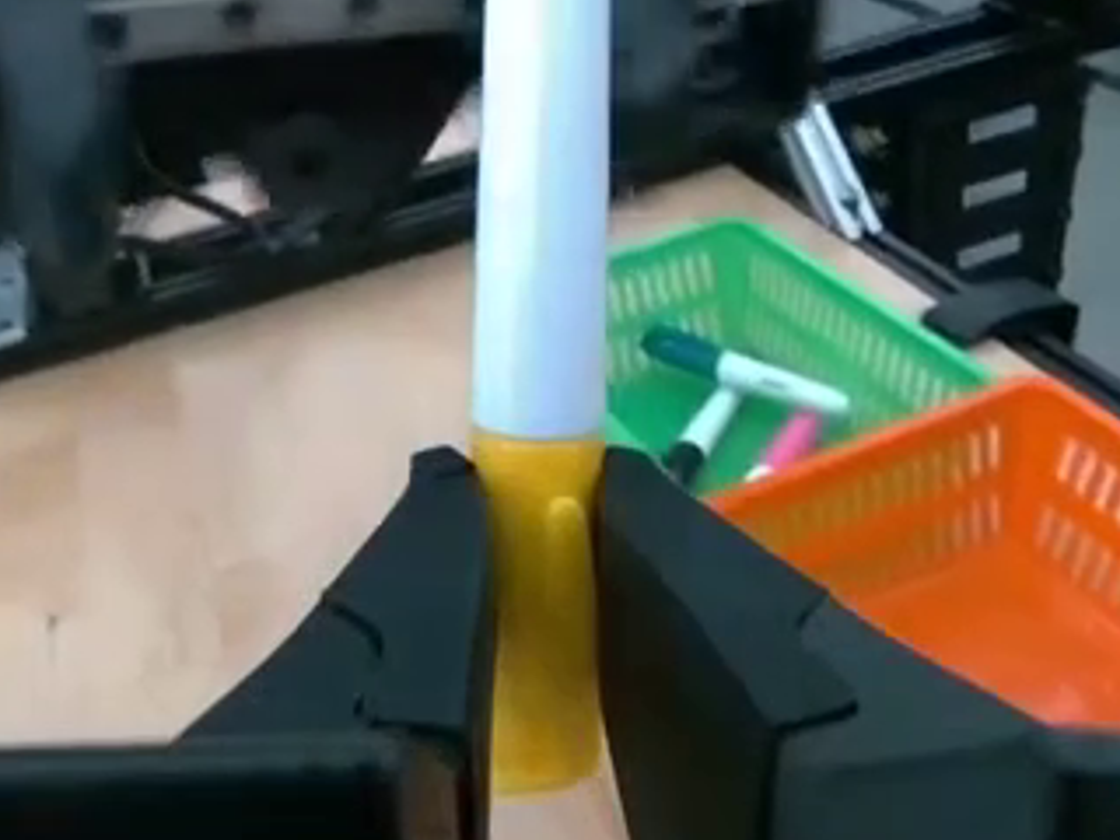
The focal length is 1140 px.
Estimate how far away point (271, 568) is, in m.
0.42
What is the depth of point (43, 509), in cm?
47.8
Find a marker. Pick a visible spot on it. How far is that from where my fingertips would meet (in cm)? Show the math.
Where the fingertips would meet: at (523, 497), depth ≈ 11.0 cm
Marker: at (544, 64), depth ≈ 9.7 cm
Forward = object depth - fingertip depth = 9.7 - 11.0 = -1.3 cm
Right of the fingertips ≈ 0.1 cm
Down from the fingertips ≈ -3.9 cm
Straight-line distance = √(forward² + right² + down²) = √((-1.3)² + 0.1² + (-3.9)²) = 4.1 cm
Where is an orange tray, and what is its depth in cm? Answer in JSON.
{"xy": [1020, 537], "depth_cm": 35.4}
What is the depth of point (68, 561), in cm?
44.6
